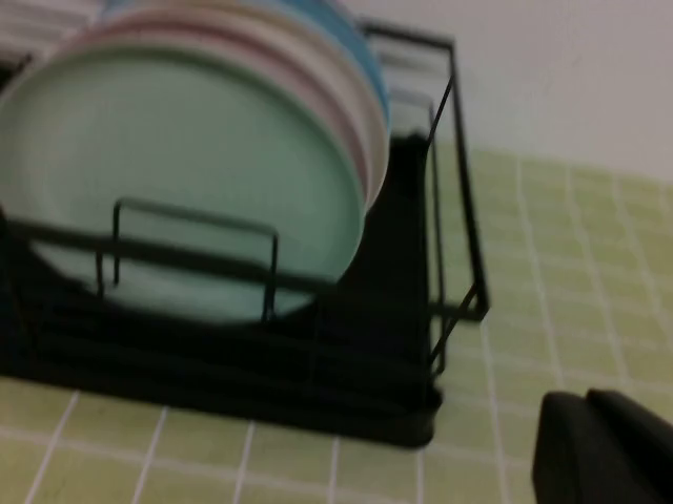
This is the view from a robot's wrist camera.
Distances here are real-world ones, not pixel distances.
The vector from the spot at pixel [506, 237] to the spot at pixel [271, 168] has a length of 28.5 centimeters.
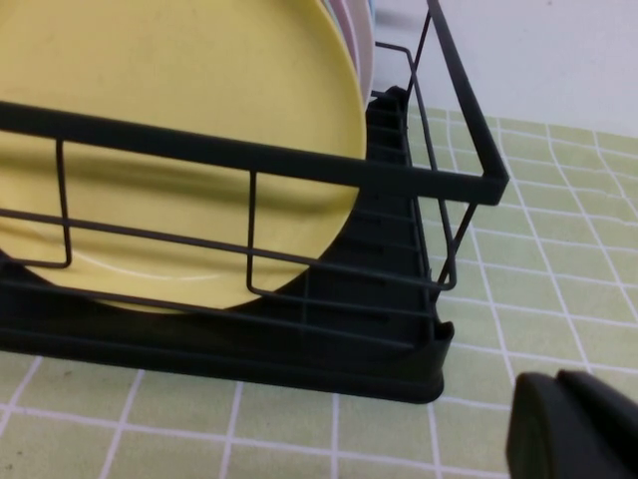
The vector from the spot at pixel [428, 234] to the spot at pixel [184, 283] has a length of 18.9 centimeters.
